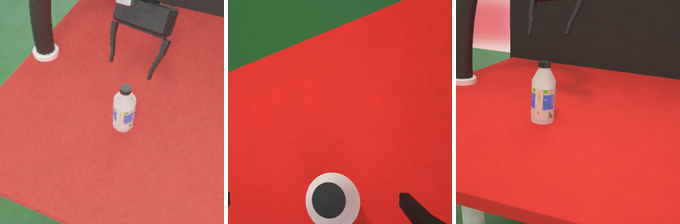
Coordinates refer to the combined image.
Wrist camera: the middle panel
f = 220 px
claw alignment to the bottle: right by 1.7 centimetres, then down by 2.8 centimetres
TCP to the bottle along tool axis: 5.3 centimetres
